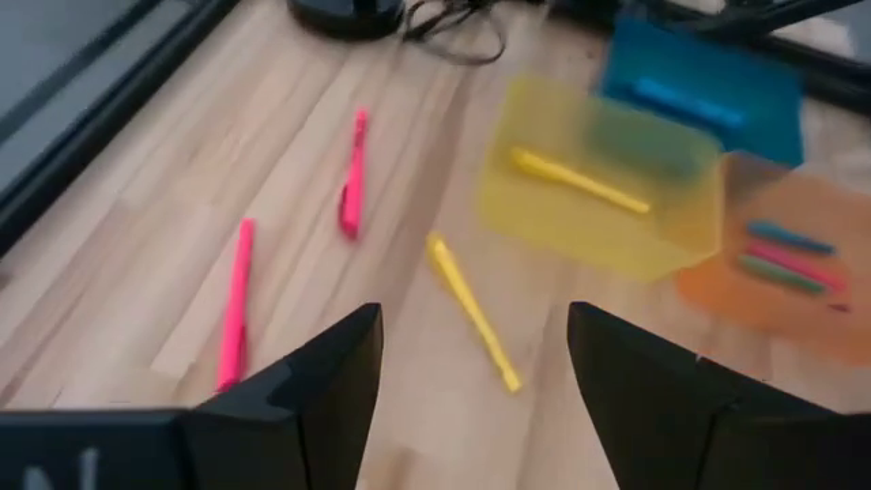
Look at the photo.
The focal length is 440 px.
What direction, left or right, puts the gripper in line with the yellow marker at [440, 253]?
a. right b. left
b
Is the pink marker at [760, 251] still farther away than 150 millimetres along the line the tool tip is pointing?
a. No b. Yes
b
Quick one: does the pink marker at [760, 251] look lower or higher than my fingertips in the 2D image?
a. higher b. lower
a
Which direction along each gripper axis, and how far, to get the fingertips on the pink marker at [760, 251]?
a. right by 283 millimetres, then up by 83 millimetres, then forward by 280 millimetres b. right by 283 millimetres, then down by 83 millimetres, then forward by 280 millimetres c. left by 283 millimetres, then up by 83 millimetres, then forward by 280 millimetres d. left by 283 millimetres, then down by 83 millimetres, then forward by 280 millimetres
b
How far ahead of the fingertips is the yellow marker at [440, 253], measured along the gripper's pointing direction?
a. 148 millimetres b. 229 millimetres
b
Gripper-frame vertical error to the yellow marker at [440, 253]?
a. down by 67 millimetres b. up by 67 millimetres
a
